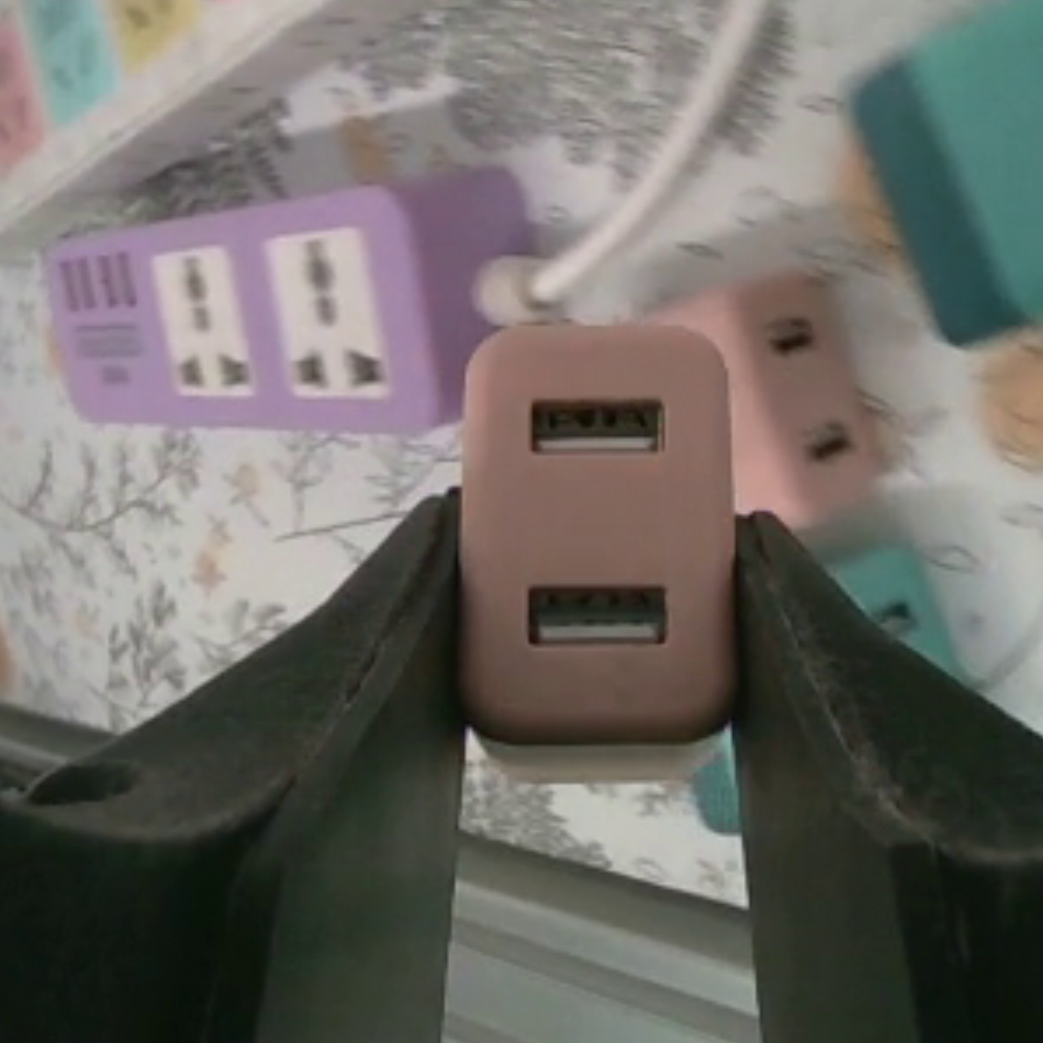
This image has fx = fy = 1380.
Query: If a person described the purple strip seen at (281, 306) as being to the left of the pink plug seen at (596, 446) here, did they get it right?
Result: yes
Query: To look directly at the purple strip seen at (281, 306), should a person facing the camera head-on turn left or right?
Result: right
